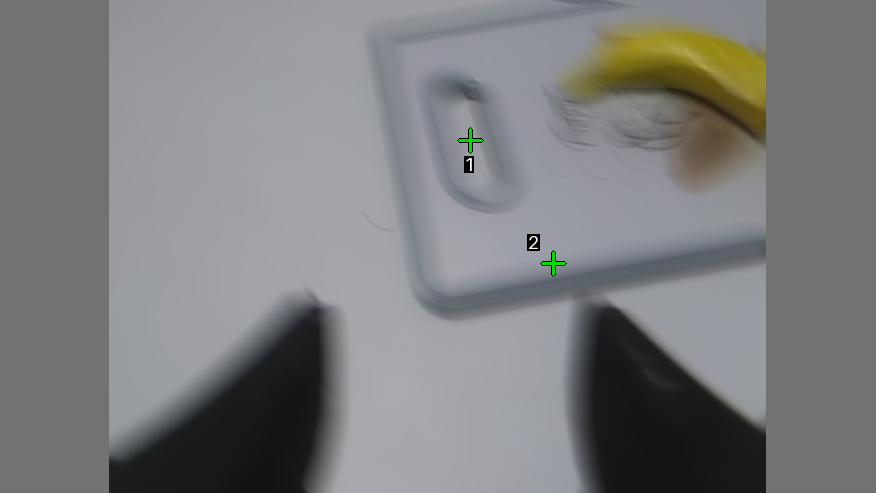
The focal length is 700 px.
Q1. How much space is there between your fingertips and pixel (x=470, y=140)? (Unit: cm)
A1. 33

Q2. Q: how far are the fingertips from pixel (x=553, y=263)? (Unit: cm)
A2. 27

